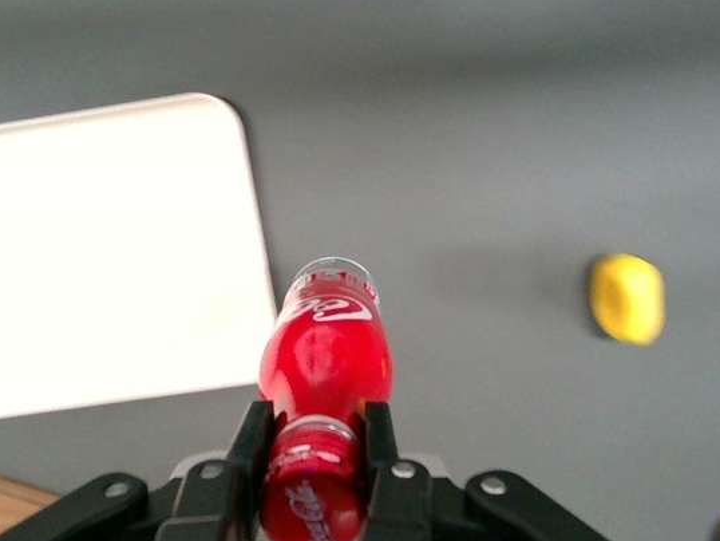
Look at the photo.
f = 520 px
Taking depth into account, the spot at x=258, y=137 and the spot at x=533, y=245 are 268 mm apart.
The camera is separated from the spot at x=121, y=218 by 455 mm.
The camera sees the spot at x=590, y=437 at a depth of 531 mm.
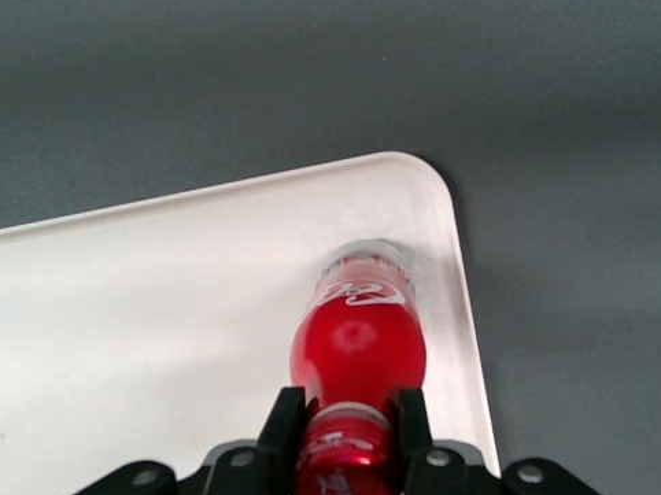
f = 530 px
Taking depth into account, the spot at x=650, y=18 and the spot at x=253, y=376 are 305 mm apart.
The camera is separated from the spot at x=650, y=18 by 269 mm.
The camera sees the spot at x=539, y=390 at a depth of 302 mm.
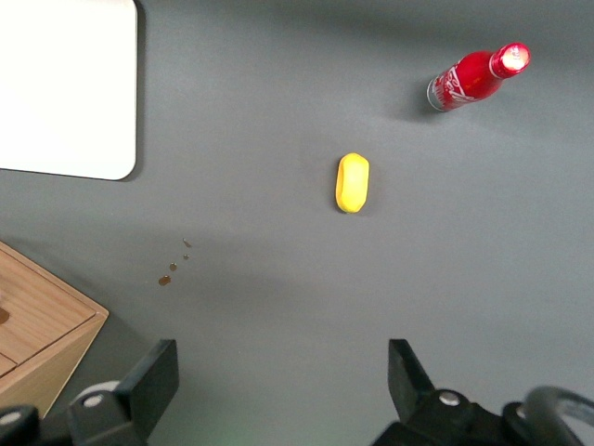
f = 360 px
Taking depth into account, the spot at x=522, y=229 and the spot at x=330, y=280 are 296 mm apart.
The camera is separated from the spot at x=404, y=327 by 568 mm.
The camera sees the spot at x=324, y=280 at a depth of 558 mm.
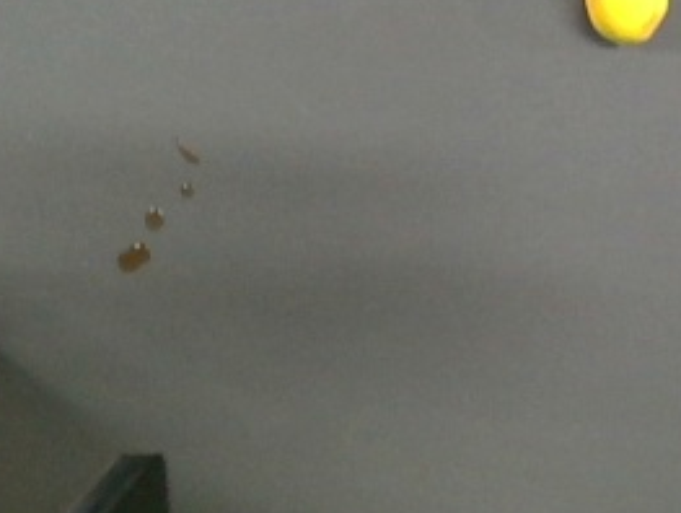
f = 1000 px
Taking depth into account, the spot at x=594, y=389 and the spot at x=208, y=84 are 283 mm apart.
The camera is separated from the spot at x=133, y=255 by 616 mm.
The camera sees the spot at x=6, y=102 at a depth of 598 mm.
